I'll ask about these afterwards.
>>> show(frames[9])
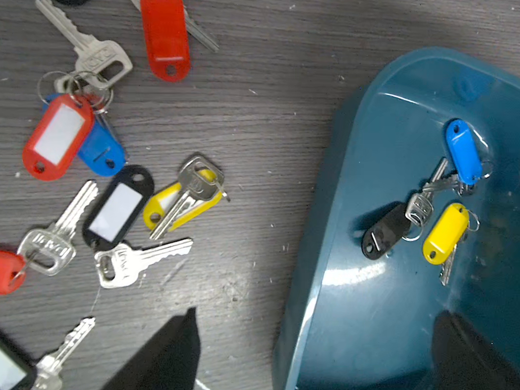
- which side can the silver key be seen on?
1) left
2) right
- 1) left
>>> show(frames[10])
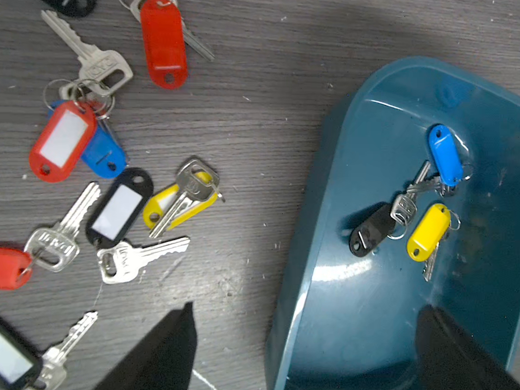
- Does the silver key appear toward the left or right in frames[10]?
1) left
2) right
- 1) left
